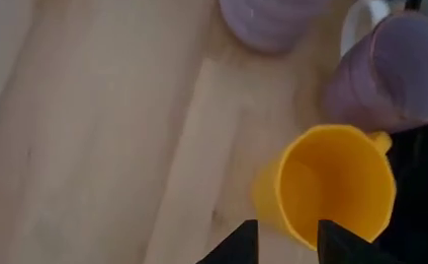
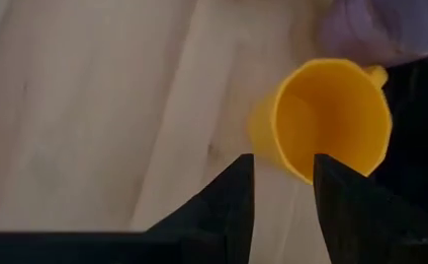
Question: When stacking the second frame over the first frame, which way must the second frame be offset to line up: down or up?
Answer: down

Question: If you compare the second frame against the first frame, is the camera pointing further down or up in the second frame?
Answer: down

